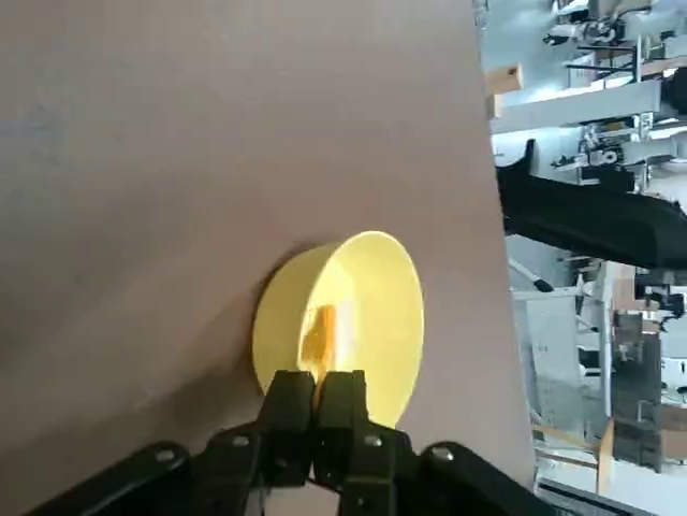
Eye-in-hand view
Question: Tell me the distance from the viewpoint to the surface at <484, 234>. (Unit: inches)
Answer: Around 19.7 in.

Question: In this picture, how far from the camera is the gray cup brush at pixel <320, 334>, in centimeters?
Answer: Around 24.6 cm.

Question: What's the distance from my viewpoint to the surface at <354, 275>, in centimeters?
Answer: Around 26.7 cm.

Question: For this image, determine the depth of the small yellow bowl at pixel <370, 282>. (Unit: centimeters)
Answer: Around 26.9 cm.

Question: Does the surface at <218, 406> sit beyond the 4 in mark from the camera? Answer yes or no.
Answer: Yes.

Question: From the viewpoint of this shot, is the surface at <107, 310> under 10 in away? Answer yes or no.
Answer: Yes.

